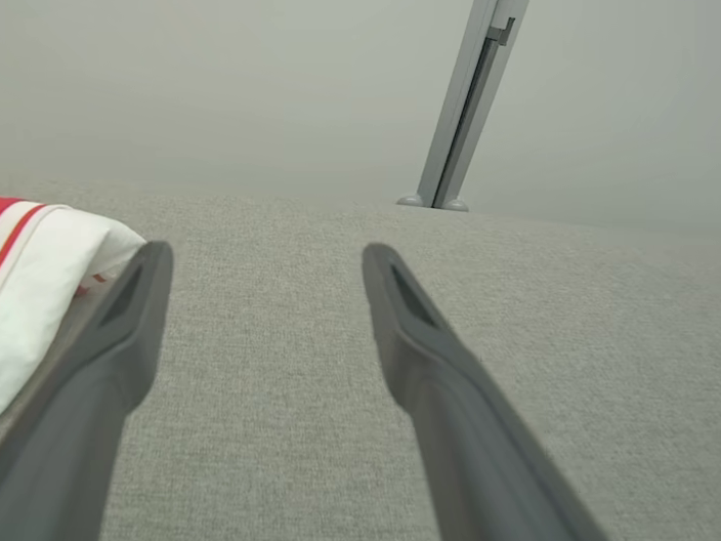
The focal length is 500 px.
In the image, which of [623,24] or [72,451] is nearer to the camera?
[72,451]

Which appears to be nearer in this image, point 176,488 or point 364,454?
point 176,488

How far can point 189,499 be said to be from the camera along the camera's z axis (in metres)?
0.19

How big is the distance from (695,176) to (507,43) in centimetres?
37.4

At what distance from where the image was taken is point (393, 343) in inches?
3.38

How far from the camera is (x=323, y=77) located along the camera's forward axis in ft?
2.10

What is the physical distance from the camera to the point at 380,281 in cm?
9.5

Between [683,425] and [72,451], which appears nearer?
[72,451]

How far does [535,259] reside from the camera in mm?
403

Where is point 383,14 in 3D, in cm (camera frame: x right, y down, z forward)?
(3.0, -31.6, 60.7)

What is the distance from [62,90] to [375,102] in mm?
418

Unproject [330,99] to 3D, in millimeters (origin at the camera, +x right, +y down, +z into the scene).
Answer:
(-40, -227, 657)

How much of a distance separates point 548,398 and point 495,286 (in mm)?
95

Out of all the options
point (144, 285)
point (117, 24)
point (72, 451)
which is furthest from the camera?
point (117, 24)

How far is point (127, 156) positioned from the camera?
2.163 ft

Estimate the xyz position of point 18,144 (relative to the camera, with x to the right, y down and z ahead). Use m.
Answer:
(-0.475, -0.173, 0.624)

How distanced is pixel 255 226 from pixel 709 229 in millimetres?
799

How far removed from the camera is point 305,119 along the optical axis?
2.194ft

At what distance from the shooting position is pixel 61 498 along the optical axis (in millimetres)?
58

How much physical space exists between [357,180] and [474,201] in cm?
18.2

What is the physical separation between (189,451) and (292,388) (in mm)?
55

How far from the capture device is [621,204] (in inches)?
32.25

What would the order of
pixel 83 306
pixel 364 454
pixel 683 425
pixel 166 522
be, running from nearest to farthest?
pixel 166 522 < pixel 364 454 < pixel 83 306 < pixel 683 425
